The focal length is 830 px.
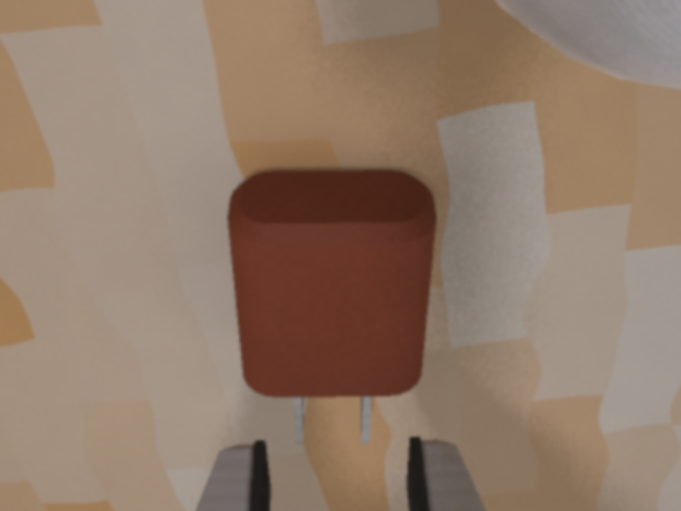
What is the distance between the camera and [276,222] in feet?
0.400

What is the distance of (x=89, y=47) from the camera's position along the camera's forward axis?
11.9cm

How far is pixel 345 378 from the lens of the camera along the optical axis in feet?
0.462

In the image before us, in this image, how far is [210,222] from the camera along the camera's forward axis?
14.1 cm

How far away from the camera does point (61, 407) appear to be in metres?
0.172

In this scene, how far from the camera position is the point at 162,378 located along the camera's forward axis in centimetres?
16.7
